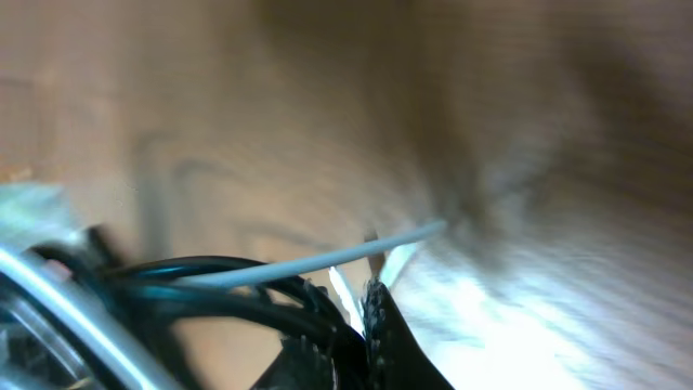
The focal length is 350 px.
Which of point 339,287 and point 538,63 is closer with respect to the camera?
point 538,63

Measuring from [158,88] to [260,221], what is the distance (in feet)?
0.58

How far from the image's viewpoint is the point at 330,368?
0.198 ft

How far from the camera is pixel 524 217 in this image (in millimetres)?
126

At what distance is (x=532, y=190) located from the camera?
12.4 centimetres

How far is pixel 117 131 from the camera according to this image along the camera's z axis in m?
0.39

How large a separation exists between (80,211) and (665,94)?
2.094 feet

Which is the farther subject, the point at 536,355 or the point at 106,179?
the point at 106,179

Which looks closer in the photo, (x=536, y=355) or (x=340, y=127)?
(x=536, y=355)

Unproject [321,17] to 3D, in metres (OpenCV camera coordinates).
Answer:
(-0.012, -0.091, 0.181)

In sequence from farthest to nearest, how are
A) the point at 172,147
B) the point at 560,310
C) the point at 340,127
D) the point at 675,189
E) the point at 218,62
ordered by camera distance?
the point at 172,147 > the point at 218,62 > the point at 340,127 > the point at 560,310 > the point at 675,189

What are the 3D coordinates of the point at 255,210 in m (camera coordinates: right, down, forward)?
(-0.058, 0.012, 0.232)

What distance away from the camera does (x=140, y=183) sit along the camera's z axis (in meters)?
0.36

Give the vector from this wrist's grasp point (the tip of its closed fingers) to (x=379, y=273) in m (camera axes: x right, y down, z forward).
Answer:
(0.018, 0.004, 0.076)

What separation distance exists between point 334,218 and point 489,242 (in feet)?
0.26

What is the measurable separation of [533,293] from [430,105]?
0.269ft

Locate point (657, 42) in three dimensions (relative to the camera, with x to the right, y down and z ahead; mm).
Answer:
(90, -43, 100)

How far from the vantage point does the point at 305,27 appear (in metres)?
0.19

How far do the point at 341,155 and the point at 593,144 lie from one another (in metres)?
0.11

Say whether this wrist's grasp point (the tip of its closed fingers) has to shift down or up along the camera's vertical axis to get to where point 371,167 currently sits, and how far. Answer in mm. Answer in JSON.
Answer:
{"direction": "up", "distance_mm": 47}

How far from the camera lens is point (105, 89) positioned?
403mm

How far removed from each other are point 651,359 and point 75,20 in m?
0.64

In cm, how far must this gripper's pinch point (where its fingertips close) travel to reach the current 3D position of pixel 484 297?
7.1

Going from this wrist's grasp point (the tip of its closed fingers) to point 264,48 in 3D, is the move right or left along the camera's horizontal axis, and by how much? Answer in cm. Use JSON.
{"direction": "left", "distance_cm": 4.8}

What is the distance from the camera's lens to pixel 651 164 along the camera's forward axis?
10.3 centimetres

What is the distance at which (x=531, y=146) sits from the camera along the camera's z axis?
0.403 feet

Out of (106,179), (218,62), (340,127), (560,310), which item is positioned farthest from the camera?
(106,179)
